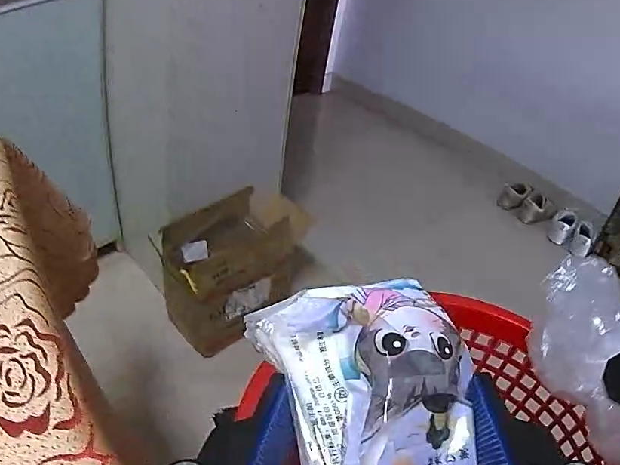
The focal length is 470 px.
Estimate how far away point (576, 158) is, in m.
1.710
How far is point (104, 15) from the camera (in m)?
0.733
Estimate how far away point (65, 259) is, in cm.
44.6
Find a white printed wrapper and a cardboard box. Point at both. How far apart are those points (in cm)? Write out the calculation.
White printed wrapper: at (375, 365), depth ≈ 11.3 cm
Cardboard box: at (249, 232), depth ≈ 97.5 cm
Difference across the image ≈ 29.4 cm
Depth difference = 97.5 - 11.3 = 86.2 cm
Distance = √(difference across the image² + depth difference²) = √(29.4² + 86.2²) = 91.1 cm
